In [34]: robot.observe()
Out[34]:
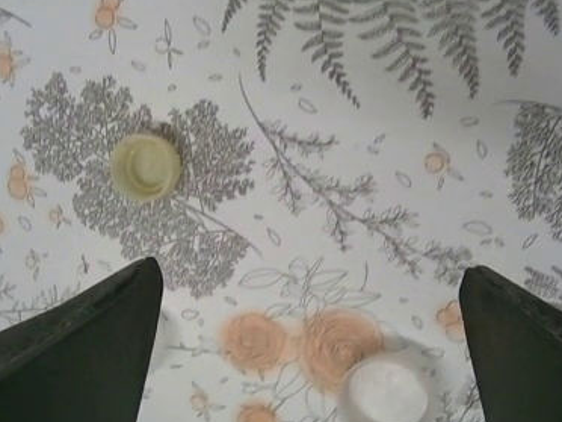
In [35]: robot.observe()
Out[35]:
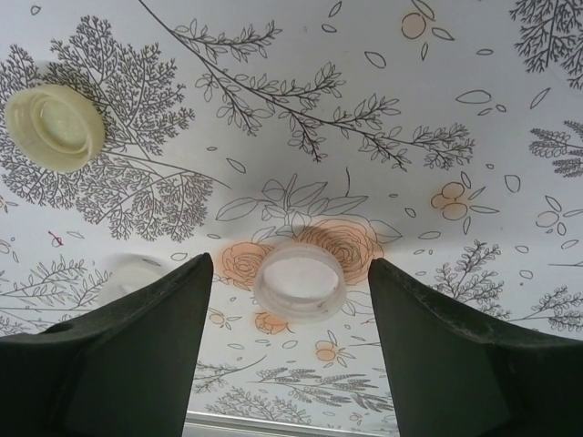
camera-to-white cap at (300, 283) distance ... 164 mm
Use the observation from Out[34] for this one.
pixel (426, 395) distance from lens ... 257 mm
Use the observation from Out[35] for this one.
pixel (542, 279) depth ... 159 mm
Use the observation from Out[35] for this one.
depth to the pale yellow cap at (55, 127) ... 137 mm
